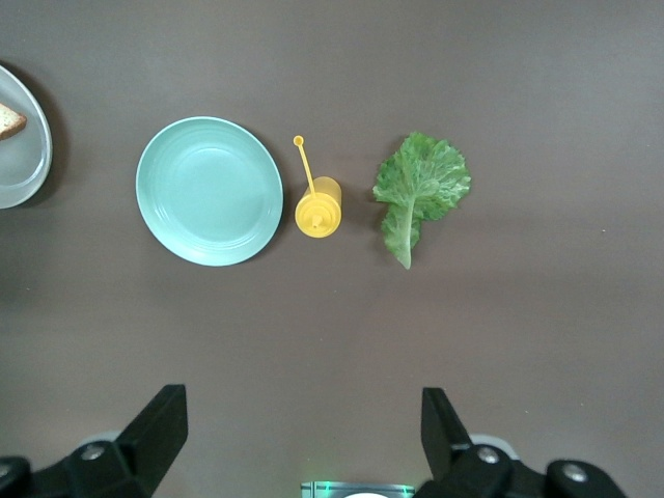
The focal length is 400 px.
Putting the lettuce and the yellow squeeze bottle at (319, 206) in a lunchbox without changing their sideways order in the image, on which side does the lettuce end up: left or right?
[A] left
[B] right
B
In a horizontally flipped copy of this image, which side of the lettuce would the yellow squeeze bottle at (319, 206) be on, left or right?
[A] left
[B] right
B
Which image direction, right or left, takes a centred tool toward the mint green plate at (209, 181)?
[A] right
[B] left
B
